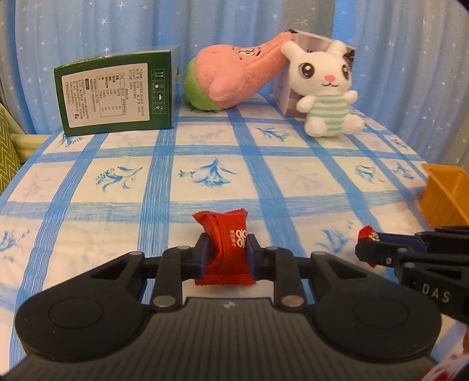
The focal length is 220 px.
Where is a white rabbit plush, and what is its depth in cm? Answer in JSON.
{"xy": [319, 76], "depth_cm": 31.3}
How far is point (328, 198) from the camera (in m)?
0.245
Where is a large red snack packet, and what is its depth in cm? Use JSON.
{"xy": [225, 229], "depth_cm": 15.0}
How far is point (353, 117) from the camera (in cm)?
33.7
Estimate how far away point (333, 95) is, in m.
0.326
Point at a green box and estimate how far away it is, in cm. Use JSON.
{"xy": [126, 90], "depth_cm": 28.8}
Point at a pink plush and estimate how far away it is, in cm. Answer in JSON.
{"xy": [230, 73], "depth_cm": 34.7}
